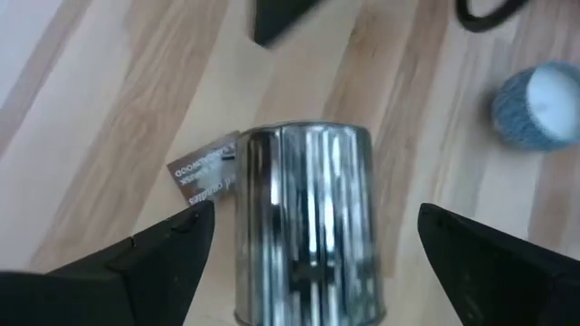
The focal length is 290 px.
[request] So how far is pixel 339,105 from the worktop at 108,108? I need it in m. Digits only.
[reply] 0.160
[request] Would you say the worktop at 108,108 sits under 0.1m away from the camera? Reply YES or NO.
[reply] NO
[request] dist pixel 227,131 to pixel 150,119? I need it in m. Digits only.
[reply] 0.052
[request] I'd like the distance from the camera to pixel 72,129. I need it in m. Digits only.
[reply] 0.192
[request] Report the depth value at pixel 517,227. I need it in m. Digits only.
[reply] 0.218
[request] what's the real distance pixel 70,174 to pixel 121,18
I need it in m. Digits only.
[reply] 0.115
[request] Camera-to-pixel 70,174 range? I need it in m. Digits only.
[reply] 0.187
